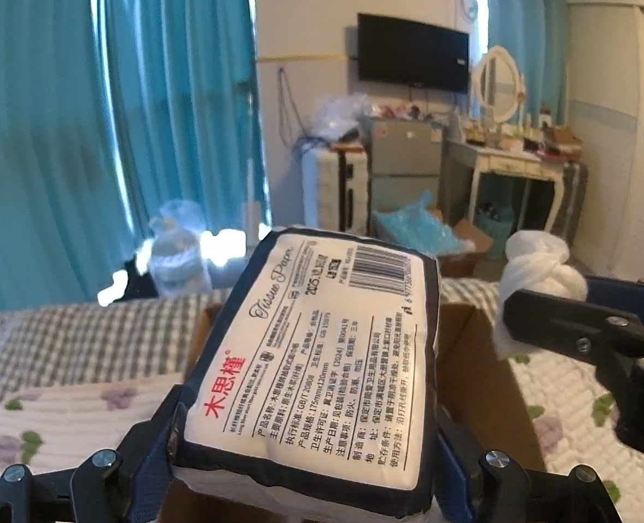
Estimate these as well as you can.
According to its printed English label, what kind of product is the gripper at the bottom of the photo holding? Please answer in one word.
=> Tissue
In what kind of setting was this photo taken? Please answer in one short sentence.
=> The photo was taken in a bedroom.
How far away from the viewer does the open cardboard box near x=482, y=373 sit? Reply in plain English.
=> The open cardboard box near x=482, y=373 sits 23.5 centimeters from the camera.
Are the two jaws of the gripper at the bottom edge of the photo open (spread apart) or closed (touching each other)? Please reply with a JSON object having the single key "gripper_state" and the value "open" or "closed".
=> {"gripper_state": "open"}
